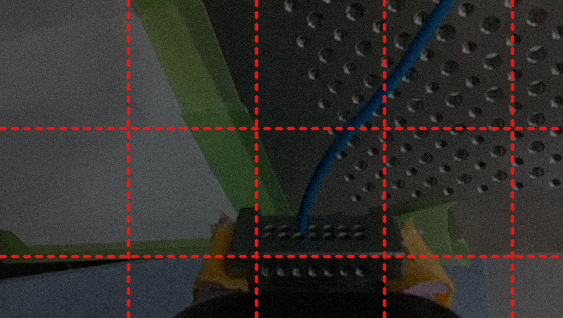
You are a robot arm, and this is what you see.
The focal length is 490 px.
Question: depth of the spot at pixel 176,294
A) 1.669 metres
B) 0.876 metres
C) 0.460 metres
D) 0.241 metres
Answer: C

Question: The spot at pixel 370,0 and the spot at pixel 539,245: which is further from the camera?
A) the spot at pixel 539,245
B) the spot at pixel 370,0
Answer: A

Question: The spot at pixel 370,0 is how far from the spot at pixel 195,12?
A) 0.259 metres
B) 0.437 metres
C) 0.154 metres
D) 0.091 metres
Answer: D

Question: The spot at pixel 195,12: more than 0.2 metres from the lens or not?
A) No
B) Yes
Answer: B

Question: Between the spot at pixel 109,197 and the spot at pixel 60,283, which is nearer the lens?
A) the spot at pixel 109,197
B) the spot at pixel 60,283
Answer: A

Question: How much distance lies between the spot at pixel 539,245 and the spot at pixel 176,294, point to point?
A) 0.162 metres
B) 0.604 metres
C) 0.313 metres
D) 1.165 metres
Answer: C

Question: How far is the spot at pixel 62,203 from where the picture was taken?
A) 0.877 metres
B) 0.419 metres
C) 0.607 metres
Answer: B

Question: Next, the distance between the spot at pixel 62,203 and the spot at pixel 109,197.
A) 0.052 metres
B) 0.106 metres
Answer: A

